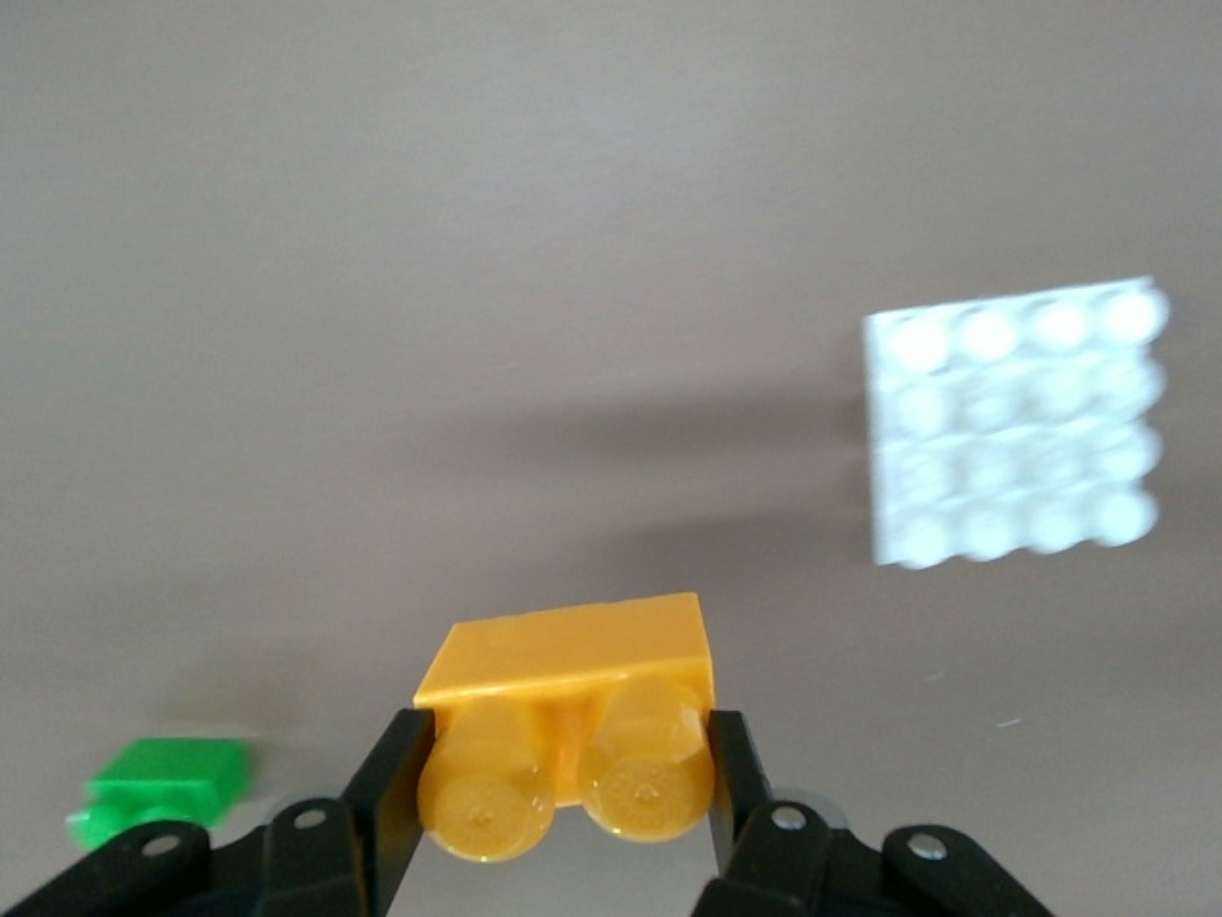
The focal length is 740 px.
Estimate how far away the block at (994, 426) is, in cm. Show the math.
True size ≈ 13.6 cm
Opposite edges: (871, 441), (1148, 409)
Size in pixels = √((1148 − 871)² + (441 − 409)²) = 279 px
Distance = focal length × true size / size in pixels = 740 × 13.6 / 279 = 36.1 cm
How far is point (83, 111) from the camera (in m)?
0.332
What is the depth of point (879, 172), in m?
0.335
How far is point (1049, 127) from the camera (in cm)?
32.9
